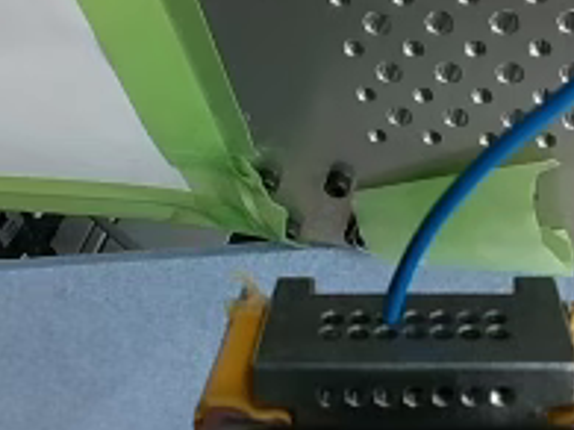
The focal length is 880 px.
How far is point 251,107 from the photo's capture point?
0.33m

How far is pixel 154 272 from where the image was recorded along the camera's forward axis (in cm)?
40.4

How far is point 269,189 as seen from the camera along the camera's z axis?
35.8cm

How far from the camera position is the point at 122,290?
0.41 m

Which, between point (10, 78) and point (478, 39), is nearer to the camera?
point (478, 39)

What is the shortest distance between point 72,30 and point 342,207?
0.12m

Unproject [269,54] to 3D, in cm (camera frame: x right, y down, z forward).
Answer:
(-0.6, -5.4, 30.2)

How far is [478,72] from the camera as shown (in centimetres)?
28.0

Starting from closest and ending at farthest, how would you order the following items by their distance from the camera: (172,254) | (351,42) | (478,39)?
(478,39)
(351,42)
(172,254)

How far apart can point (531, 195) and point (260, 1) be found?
11.3cm

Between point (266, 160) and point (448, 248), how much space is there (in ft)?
0.26

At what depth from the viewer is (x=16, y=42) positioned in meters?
0.34

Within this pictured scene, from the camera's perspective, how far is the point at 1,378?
0.47 meters

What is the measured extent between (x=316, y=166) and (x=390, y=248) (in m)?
0.05

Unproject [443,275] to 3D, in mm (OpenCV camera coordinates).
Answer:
(65, 25, 364)

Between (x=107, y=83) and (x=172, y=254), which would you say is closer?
(x=107, y=83)

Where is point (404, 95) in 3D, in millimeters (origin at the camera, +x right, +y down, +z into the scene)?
(40, -40, 297)

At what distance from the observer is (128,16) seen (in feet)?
1.01

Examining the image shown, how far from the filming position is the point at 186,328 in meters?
0.43

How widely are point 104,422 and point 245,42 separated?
10.34 inches

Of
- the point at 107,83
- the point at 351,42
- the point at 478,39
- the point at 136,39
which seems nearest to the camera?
the point at 478,39

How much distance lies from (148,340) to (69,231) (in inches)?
20.65

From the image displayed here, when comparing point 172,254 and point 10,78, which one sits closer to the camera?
point 10,78
